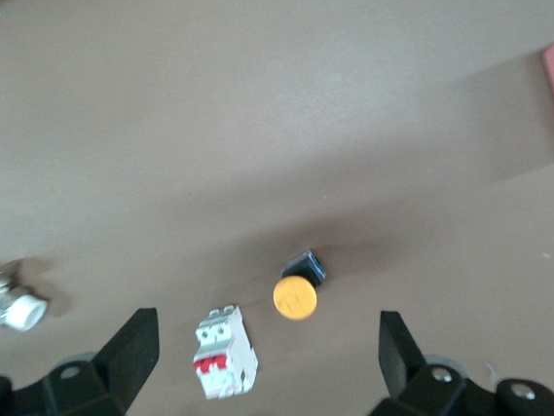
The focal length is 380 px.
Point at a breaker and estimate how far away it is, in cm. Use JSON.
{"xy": [224, 366], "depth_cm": 35.6}
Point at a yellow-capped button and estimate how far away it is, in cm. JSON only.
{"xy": [295, 295], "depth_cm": 33.3}
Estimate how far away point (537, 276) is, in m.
0.391
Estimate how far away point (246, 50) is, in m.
0.386
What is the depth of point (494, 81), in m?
0.371
